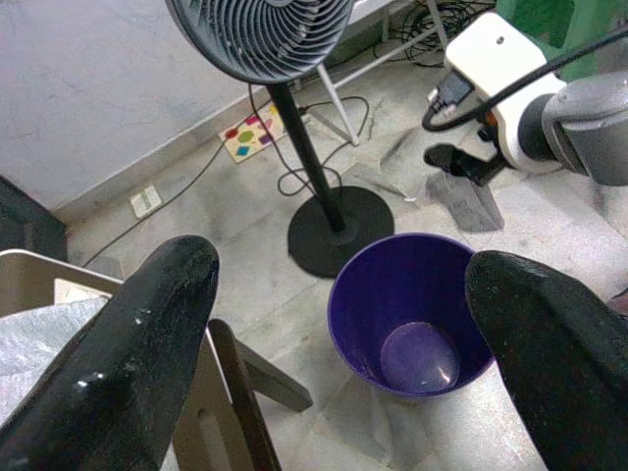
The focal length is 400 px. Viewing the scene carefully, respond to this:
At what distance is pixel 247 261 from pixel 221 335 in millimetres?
568

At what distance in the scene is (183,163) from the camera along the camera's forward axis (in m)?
1.375

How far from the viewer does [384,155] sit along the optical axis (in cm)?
117.3

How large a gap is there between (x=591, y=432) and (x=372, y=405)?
0.844 m

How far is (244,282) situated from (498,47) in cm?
88.8

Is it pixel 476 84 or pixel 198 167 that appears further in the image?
pixel 198 167

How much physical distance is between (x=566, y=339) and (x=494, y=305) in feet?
0.081

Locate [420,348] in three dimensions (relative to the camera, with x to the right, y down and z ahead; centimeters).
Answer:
(21.9, 23.9, 84.8)

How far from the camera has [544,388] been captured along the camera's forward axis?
0.073 meters

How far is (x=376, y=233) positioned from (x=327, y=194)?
176mm

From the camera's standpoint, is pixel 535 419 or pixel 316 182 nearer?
pixel 535 419

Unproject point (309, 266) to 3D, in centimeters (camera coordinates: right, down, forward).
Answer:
(-2.0, 7.6, 101.5)

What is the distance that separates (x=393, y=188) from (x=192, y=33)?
71.9 centimetres

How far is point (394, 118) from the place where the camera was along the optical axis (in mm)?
1245

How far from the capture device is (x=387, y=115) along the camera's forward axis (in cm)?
126.1

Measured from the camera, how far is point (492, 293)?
9.2 cm

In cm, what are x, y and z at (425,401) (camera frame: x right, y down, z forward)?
(22.2, 34.0, 81.6)

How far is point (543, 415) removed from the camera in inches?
2.88

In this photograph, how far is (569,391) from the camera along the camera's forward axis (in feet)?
0.216

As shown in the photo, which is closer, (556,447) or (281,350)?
(556,447)

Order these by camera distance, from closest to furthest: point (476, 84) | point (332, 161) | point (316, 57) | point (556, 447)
point (556, 447) → point (476, 84) → point (316, 57) → point (332, 161)

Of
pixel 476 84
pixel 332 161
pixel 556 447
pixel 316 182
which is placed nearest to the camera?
pixel 556 447

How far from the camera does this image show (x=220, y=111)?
1.370 m
